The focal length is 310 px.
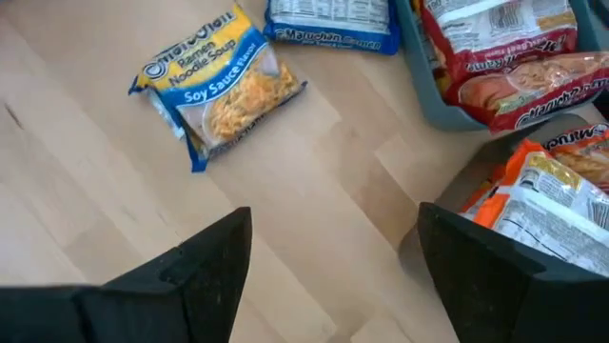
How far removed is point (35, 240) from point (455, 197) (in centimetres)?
40.0

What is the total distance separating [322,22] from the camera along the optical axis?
0.949 feet

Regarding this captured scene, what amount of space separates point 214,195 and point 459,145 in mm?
260

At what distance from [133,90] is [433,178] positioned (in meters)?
0.306

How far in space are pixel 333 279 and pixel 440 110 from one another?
19.0 centimetres

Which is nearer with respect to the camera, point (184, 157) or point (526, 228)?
point (526, 228)

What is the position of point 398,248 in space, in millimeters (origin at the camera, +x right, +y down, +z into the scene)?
(96, 78, 313)

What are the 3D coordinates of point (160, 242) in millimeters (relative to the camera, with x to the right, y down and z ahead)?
(-133, 65, 284)

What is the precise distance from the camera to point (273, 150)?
305 mm

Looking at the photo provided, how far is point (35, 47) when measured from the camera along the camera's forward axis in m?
0.285

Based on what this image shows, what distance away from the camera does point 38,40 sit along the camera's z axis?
28.5 centimetres

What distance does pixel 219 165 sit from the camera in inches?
11.70

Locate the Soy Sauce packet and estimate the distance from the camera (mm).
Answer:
(214,90), 272 mm

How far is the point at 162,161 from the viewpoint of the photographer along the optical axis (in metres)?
0.291

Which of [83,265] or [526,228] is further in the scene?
[83,265]

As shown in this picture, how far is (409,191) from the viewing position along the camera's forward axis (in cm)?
31.9

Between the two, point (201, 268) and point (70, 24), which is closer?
point (201, 268)

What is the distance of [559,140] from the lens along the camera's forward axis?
0.265m
